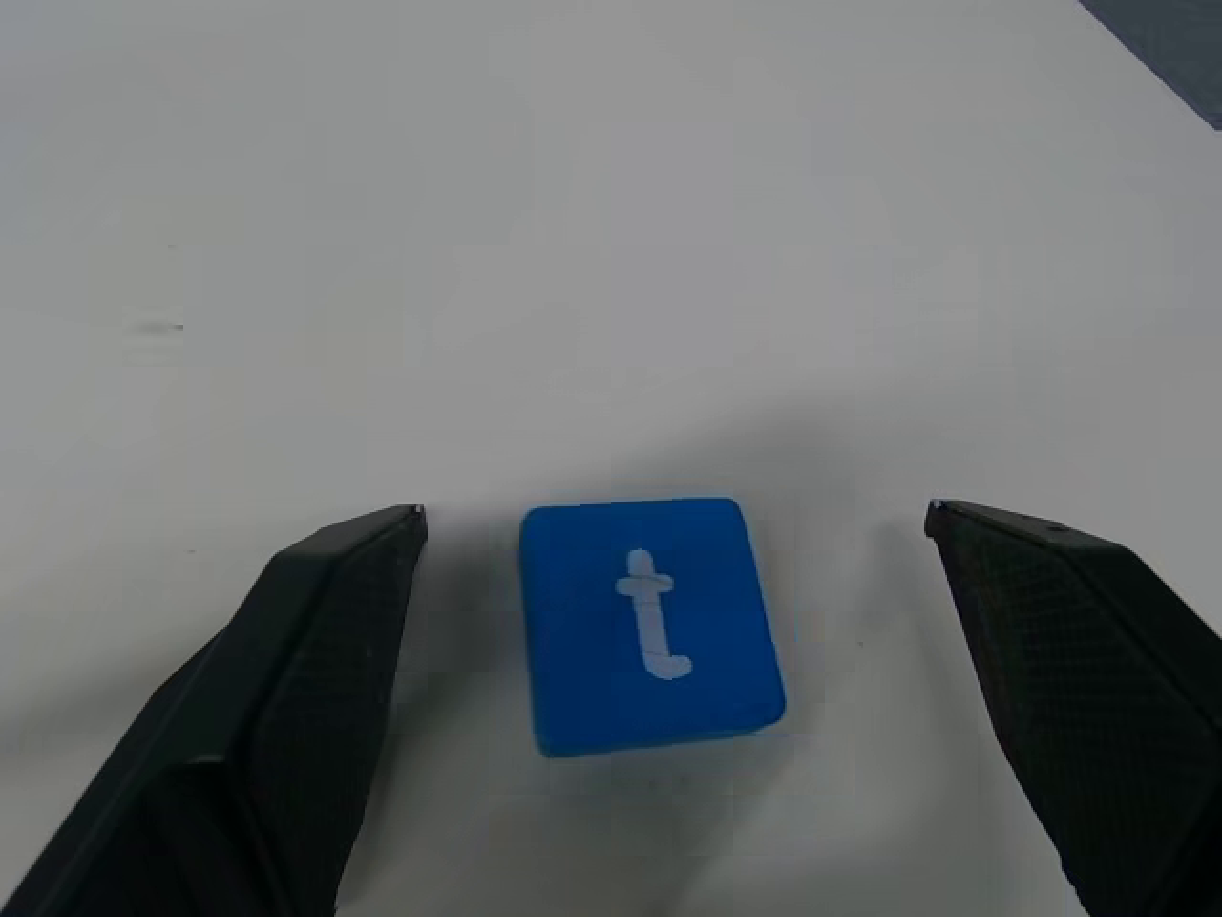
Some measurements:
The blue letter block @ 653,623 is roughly 1.3 inches across.
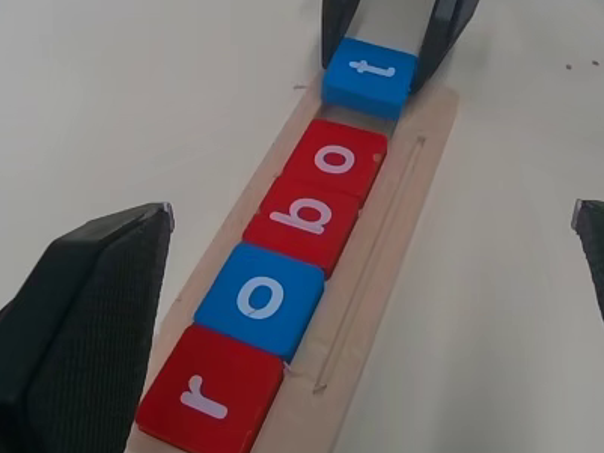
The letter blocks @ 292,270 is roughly 1.2 inches across.
